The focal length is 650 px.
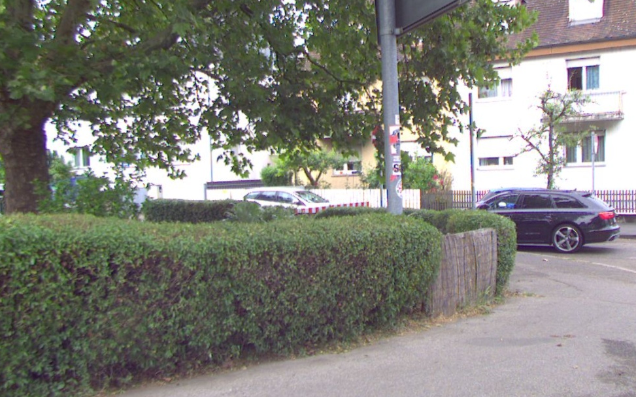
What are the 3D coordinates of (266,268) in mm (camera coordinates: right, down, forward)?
(-392, 513, 4974)

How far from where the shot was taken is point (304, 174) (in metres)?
33.0

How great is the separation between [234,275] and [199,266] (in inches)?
12.5

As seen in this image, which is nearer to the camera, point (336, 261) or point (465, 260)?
point (336, 261)

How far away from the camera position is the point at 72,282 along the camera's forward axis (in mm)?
3936

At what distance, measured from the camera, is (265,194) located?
81.6 feet

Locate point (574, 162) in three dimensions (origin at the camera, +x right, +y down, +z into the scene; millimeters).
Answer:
(10521, -1403, 26197)

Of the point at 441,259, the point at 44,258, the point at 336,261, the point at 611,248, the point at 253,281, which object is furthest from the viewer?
the point at 611,248

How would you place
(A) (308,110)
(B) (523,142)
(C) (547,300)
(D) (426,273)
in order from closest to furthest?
(D) (426,273), (C) (547,300), (A) (308,110), (B) (523,142)

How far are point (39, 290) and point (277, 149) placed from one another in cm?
961

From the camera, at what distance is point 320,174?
106ft

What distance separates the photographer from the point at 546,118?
83.9ft

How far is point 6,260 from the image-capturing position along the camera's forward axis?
3629 mm

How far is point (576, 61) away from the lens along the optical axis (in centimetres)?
2594

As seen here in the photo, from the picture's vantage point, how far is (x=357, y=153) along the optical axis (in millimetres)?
11411

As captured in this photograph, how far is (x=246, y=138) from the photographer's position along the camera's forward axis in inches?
512

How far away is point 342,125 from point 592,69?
60.4 ft

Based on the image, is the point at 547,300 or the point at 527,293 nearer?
the point at 547,300

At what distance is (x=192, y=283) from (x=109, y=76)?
3.96 meters

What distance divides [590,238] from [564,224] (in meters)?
0.65

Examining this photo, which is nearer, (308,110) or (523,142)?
(308,110)

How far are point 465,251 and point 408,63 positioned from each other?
11.8 feet

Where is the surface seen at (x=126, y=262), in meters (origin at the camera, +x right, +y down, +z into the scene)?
(-1.18, 0.38, 4.06)
